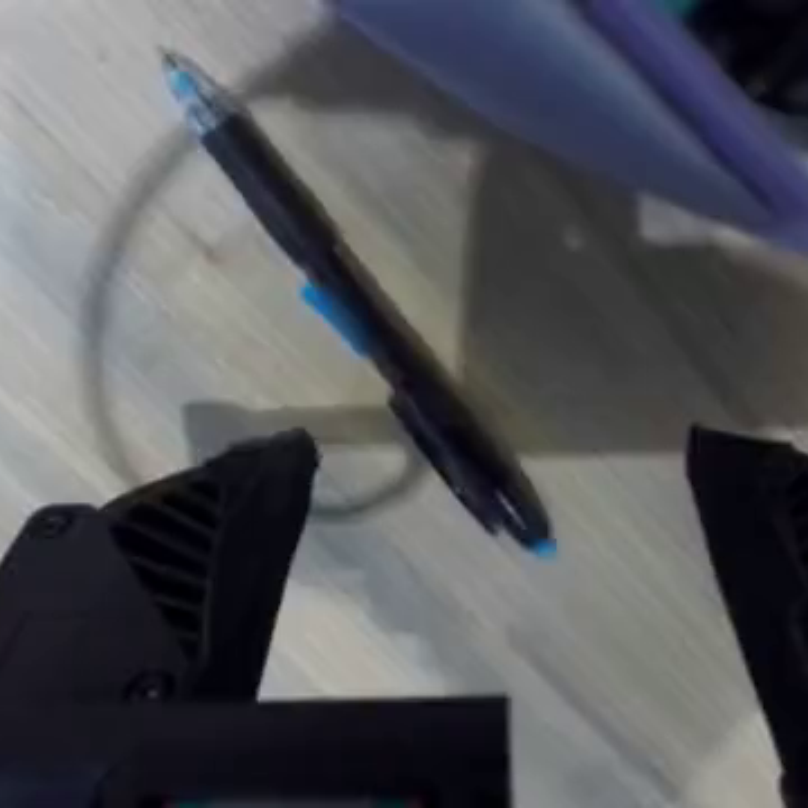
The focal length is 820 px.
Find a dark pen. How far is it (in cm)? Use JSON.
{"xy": [488, 481], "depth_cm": 21.4}
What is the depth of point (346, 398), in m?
0.212
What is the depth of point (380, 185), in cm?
19.1
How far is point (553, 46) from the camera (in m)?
0.097
